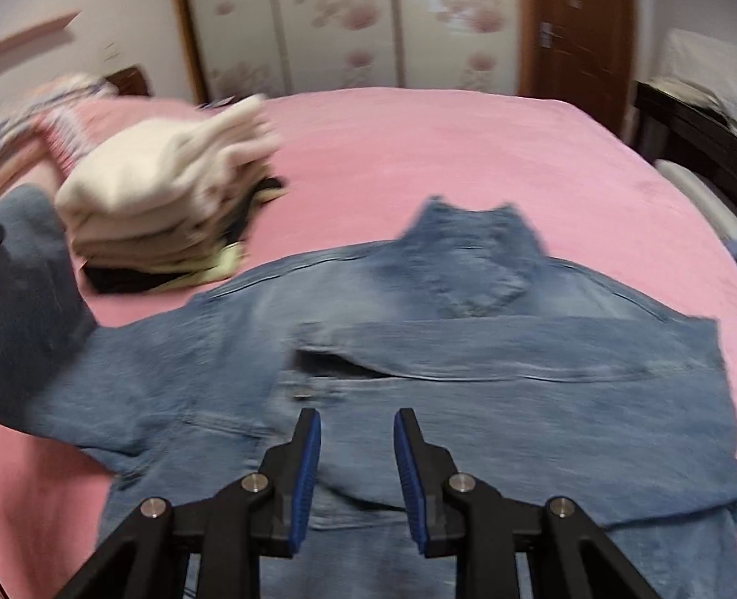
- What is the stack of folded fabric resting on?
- The stack of folded fabric is resting on the pink bed.
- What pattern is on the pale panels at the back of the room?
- The pale panels have a pinkish floral pattern.
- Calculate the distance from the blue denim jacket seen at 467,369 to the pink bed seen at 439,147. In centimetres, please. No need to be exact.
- 52 cm
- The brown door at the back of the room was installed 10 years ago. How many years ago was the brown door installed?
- The brown door was installed 10 years ago.
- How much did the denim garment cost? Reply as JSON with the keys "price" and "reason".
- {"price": null, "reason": "The photo can't show what the denim garment cost."}
